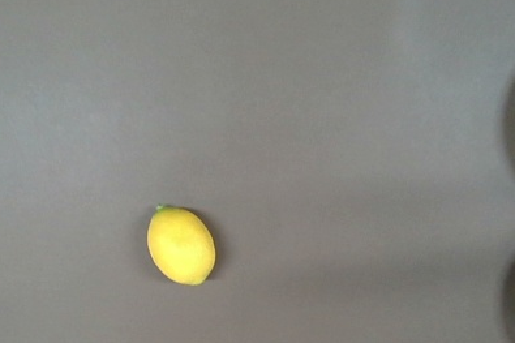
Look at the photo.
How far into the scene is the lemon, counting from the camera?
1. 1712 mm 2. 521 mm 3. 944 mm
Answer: 2
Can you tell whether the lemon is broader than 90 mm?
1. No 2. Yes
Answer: 1
